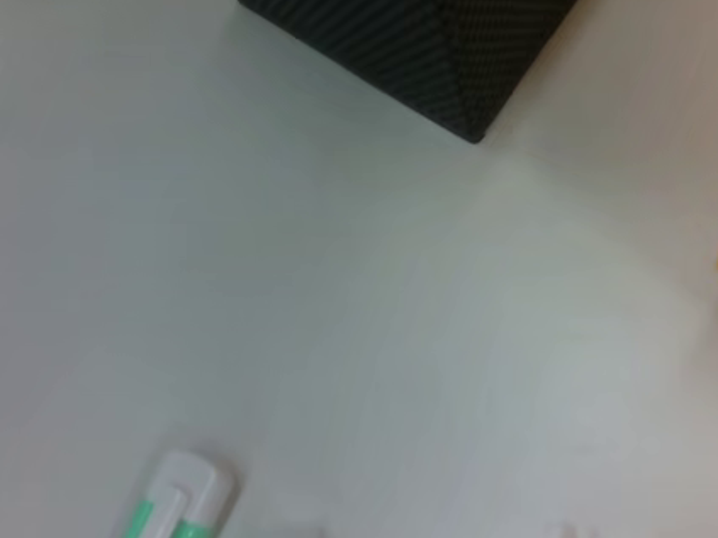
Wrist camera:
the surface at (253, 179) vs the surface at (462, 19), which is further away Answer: The surface at (253, 179).
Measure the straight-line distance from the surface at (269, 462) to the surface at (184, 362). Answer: 30 millimetres.
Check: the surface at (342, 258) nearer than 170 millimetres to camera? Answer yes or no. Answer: No.
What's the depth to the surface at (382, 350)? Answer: 223 millimetres.
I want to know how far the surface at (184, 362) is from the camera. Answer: 232 millimetres.
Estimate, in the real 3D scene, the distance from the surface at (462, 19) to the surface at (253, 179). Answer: 76 millimetres.
